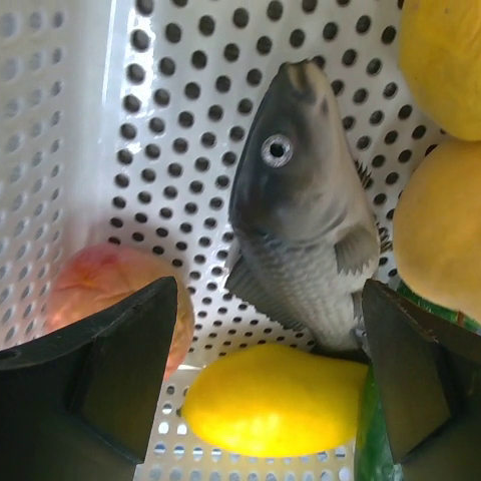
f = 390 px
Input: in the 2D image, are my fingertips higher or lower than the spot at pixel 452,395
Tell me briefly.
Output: In the 2D image, the fingertips appear higher than the spot at pixel 452,395.
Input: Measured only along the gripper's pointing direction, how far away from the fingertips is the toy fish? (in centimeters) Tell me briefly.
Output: 1.7cm from the fingertips.
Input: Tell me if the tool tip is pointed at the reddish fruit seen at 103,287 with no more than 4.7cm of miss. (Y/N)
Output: N
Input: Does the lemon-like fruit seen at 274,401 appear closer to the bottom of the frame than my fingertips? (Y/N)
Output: Y.
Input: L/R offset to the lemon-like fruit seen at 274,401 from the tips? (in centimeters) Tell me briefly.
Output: Something like 0.2cm to the right.
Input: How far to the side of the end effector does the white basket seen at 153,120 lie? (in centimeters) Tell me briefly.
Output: 4.7cm to the left or so.
